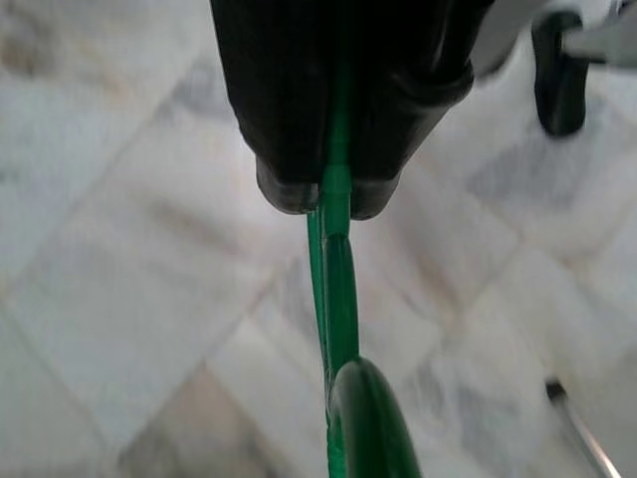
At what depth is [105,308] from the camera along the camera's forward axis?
26.14 inches

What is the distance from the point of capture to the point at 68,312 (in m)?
0.664

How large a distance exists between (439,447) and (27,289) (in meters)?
0.752

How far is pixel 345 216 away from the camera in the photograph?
7.9cm

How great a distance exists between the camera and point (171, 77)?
24.56 inches

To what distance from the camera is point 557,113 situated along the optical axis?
24.68 inches

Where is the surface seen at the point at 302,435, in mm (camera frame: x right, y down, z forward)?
(-30, 330, 684)

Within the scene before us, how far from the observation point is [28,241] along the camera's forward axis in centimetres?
65.1

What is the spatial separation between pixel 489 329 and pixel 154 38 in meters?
0.721

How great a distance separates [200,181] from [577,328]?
67.7cm

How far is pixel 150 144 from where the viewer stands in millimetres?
635

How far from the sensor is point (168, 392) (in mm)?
677

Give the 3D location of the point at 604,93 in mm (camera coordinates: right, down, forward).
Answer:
(463, -246, 639)

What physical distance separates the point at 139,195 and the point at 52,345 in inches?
11.81

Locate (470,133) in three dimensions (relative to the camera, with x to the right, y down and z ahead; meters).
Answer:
(0.245, -0.180, 0.644)

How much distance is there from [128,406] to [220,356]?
0.611 ft

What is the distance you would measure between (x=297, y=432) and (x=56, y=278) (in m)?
0.483

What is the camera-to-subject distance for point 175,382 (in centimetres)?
67.5
